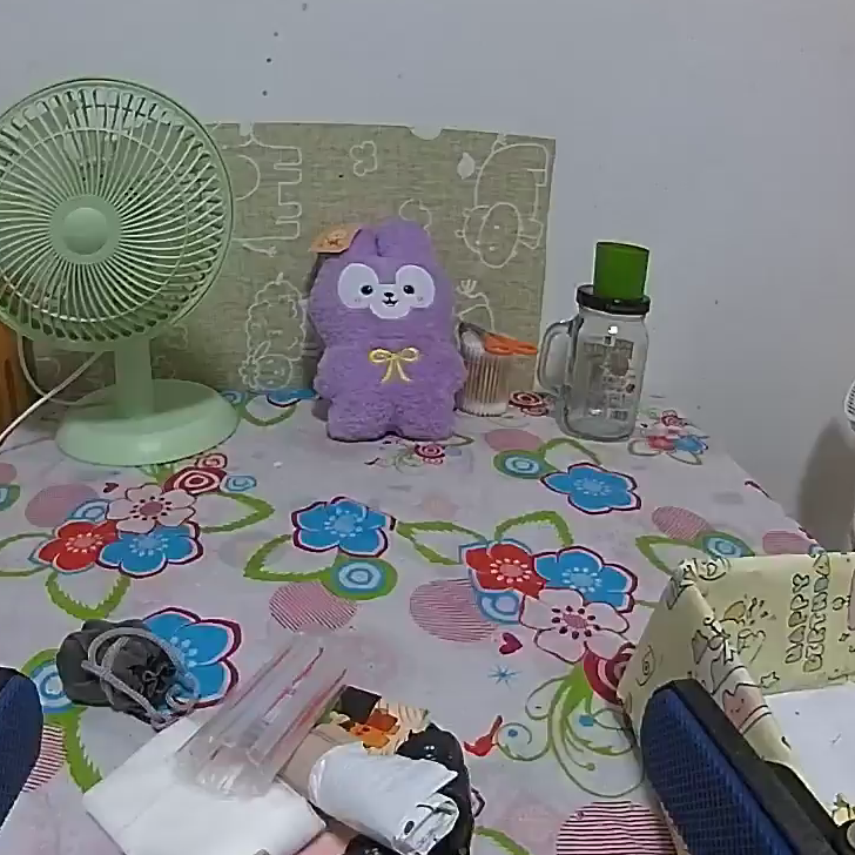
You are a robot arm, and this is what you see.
Hey, how wide's the purple plush toy @ (x=391, y=370)? I need it in centimeters. Just the number.
12.7
Quick one: depth of the purple plush toy @ (x=391, y=370)? I need it in centimeters. Just the number.
63.8
Is it the green lid @ (x=620, y=269) or the white cloth @ (x=183, y=836) that's closer to the camera?
white cloth
